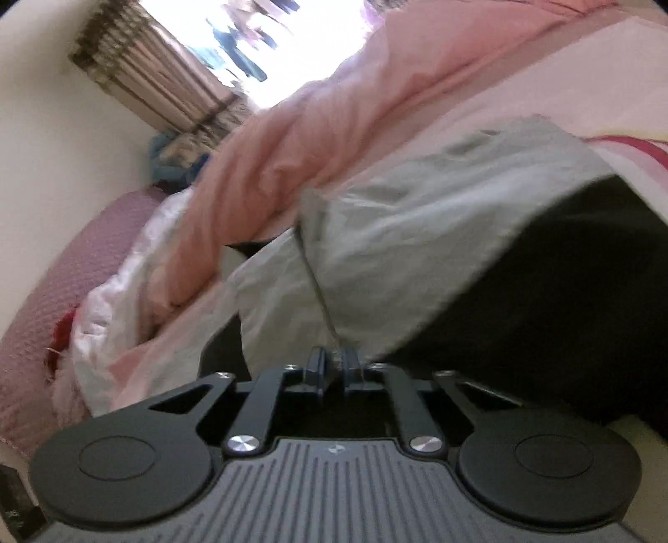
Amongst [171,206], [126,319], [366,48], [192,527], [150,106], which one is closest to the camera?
[192,527]

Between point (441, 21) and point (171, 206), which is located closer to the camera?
point (441, 21)

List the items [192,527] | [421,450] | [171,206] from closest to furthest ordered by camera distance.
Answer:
[192,527] → [421,450] → [171,206]

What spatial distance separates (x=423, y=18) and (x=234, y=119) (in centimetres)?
174.3

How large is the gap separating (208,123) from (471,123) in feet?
6.757

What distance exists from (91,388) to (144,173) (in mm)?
1925

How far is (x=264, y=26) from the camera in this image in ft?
6.728

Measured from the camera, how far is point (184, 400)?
74mm

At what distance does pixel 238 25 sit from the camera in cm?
191.6

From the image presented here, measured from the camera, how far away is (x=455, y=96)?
0.381 m

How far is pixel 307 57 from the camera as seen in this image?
2283 mm

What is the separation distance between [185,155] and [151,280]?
1674 mm

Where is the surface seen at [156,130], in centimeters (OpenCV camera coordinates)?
(-148.9, -123.9, 207.4)

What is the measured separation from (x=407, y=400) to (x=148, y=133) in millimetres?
2791

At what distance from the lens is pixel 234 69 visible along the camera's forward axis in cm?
234.5

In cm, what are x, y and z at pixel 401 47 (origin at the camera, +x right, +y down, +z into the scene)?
(12.2, -43.3, 45.7)

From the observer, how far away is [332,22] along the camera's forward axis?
1947 millimetres

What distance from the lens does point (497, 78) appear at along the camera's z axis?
1.064 ft

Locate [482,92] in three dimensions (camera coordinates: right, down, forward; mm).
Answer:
(195, -250, 329)

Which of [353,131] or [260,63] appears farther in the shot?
[260,63]

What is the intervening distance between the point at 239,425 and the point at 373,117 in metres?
0.519

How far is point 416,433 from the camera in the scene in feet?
0.201

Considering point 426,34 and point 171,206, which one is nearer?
point 426,34
